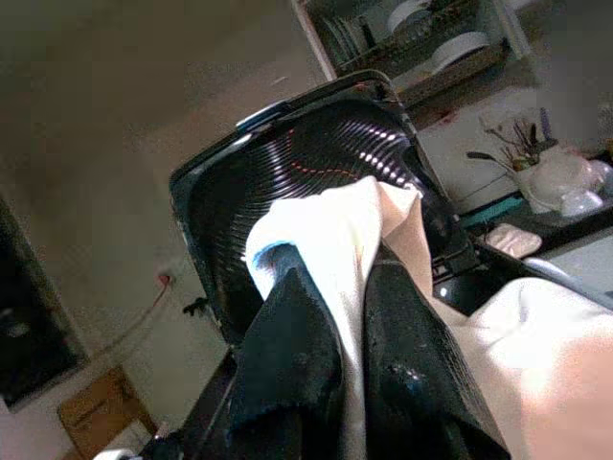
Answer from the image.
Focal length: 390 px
Q1. Report the point-to-point distance between the spot at pixel (343, 155) and the spot at pixel (393, 107).
a) 12.4 centimetres
b) 7.0 centimetres
A1. a) 12.4 centimetres

Q2. Report the point-to-point distance between the spot at pixel (361, 285) and the spot at pixel (397, 150).
a) 62.7 centimetres
b) 109.4 centimetres
A2. a) 62.7 centimetres

Q3. Report the point-to-point distance between the spot at pixel (536, 132) and the spot at pixel (423, 184).
a) 437.4 centimetres
b) 201.0 centimetres
c) 42.5 centimetres
d) 92.4 centimetres
A3. d) 92.4 centimetres

Q4. Which one is deeper in the image, the spot at pixel (536, 132) or the spot at pixel (280, 107)?
a) the spot at pixel (536, 132)
b) the spot at pixel (280, 107)
A4. a) the spot at pixel (536, 132)

Q5. Who's farther from the camera here, the spot at pixel (361, 285) or the spot at pixel (423, 184)?
a) the spot at pixel (361, 285)
b) the spot at pixel (423, 184)
A5. b) the spot at pixel (423, 184)

Q6. Checking: how far is the spot at pixel (343, 155) from my camera right now?
a) 538.9 centimetres
b) 137.0 centimetres
c) 69.1 centimetres
d) 271.8 centimetres
A6. c) 69.1 centimetres

